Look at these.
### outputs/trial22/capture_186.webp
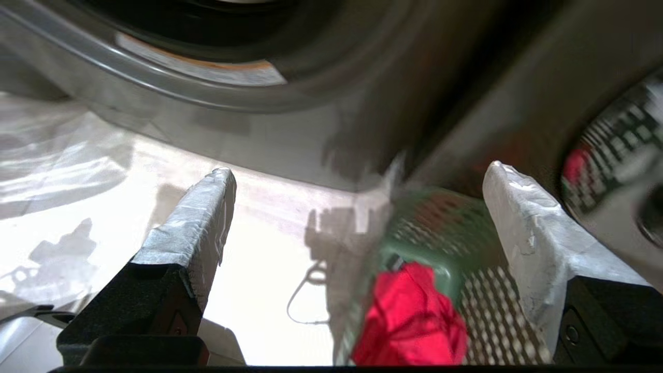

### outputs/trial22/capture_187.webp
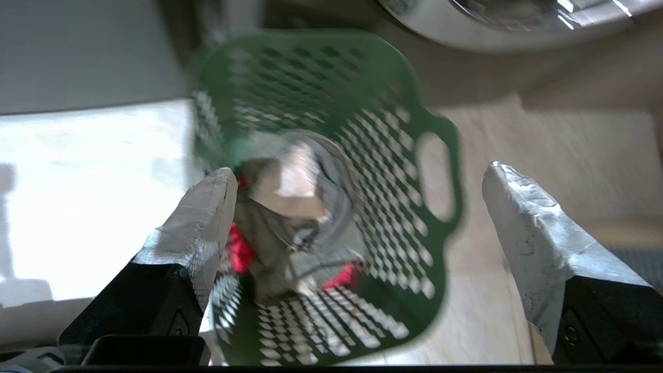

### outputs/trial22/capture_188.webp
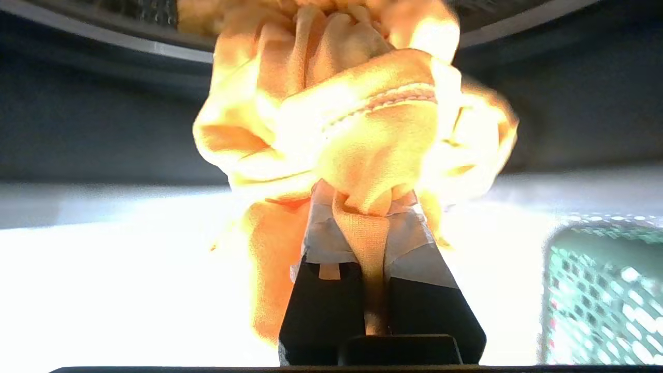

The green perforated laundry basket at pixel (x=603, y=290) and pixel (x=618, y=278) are 34 millimeters apart.
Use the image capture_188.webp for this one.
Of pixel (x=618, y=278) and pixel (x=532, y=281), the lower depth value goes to pixel (x=618, y=278).
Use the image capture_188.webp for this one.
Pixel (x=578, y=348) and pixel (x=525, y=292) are 117 millimeters apart.
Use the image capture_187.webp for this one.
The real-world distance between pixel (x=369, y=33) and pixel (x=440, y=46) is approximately 138 millimeters.
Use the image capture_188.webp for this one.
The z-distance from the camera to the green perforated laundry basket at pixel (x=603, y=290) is 528 millimeters.
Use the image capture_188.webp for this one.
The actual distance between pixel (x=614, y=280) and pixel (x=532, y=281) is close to 114 millimeters.
